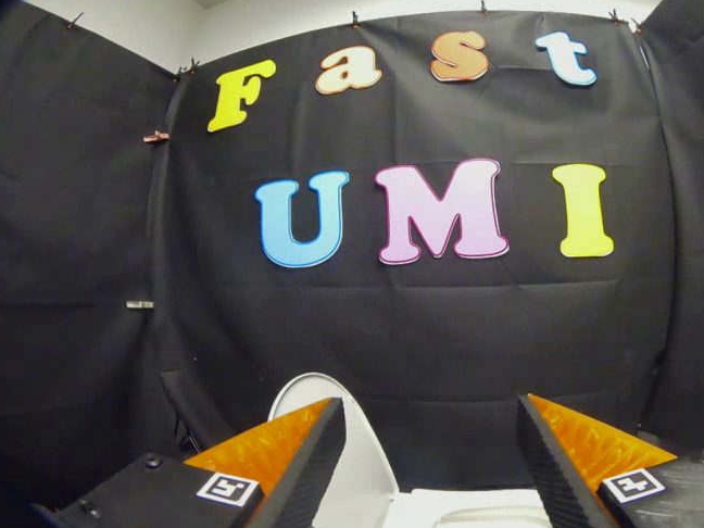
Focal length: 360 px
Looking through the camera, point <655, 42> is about 71 cm away.
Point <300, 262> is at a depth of 107 cm.
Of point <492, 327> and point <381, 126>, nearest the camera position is point <492, 327>.
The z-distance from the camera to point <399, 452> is 94 cm.
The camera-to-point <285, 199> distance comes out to 111 cm.
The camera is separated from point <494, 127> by 94 cm.
